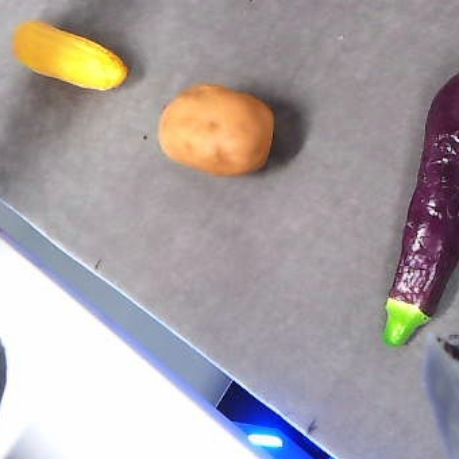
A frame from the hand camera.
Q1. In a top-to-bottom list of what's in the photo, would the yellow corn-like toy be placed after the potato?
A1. no

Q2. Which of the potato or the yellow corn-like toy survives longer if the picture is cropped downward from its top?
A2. the potato

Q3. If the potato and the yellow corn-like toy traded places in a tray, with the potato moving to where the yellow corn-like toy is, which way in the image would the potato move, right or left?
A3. left

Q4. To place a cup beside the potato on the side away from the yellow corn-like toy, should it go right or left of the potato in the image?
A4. right

